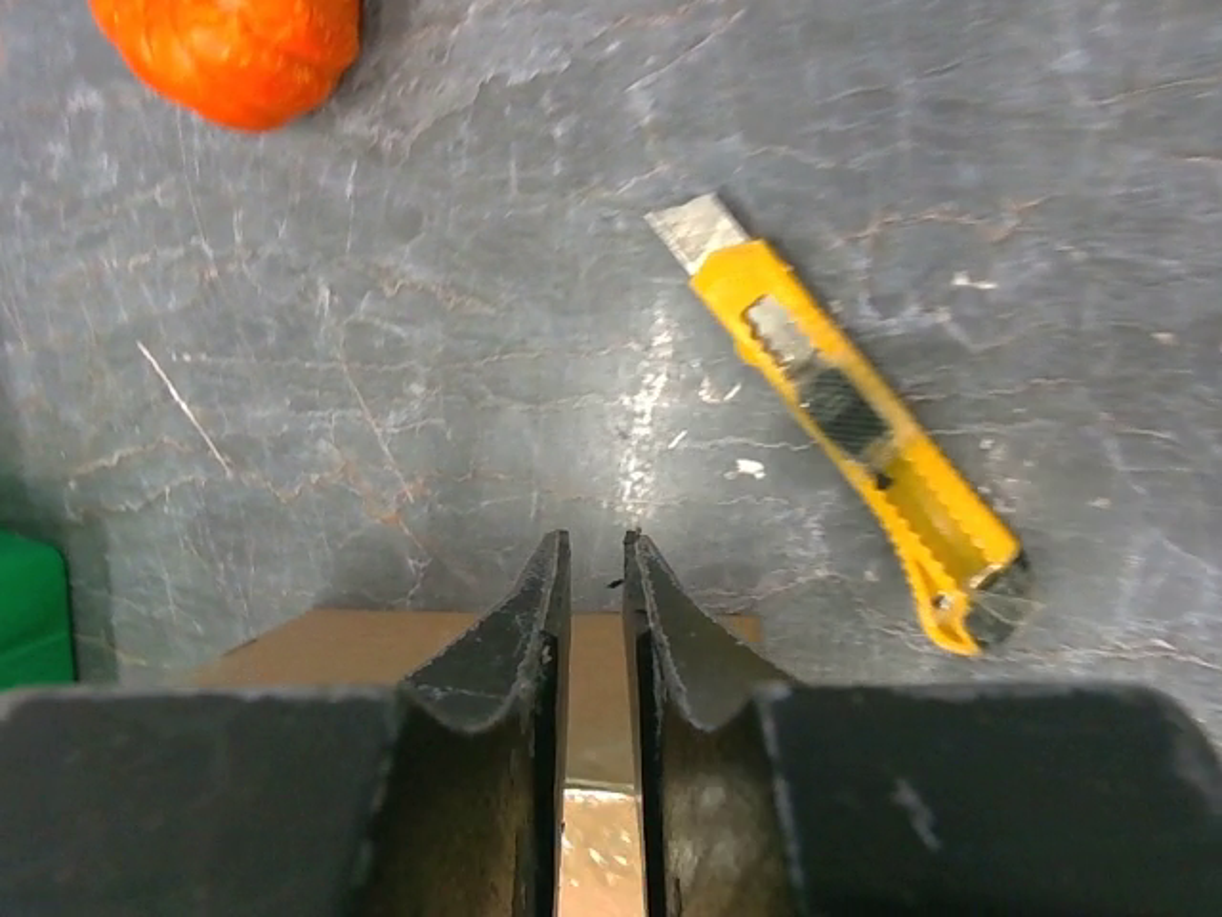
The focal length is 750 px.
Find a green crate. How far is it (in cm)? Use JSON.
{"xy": [35, 621], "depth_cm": 33.8}
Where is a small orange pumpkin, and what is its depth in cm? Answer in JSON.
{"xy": [252, 65], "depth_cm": 20.7}
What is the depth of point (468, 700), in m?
0.073
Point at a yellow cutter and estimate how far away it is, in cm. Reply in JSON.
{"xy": [961, 558], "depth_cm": 19.3}
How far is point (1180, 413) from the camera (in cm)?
17.7
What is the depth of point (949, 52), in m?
0.180
